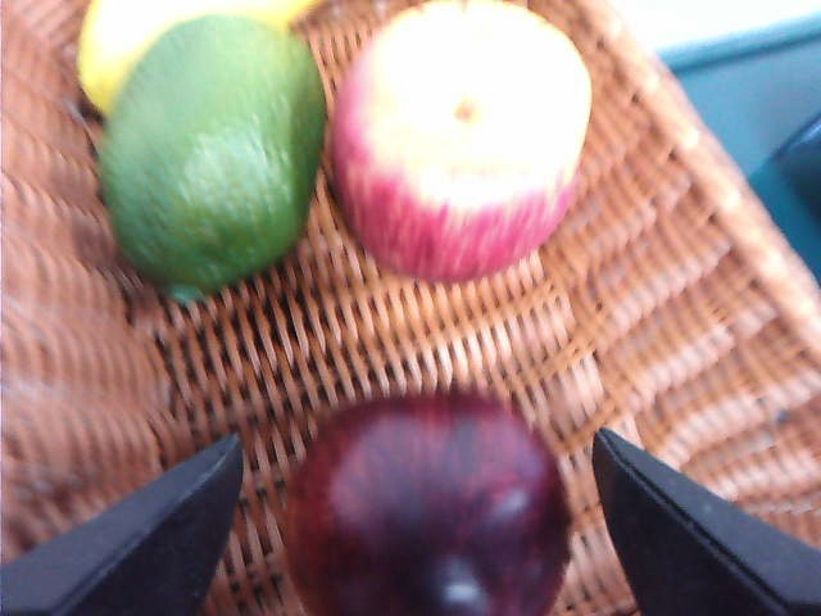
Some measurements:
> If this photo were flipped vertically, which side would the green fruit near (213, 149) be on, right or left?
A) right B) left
B)
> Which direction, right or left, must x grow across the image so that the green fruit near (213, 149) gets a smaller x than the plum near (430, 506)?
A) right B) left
A)
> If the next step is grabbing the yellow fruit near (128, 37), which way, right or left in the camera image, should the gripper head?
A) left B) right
A)
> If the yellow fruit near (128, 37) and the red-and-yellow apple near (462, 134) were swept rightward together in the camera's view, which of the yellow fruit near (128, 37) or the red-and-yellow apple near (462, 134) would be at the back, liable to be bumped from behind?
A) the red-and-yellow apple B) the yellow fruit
B)
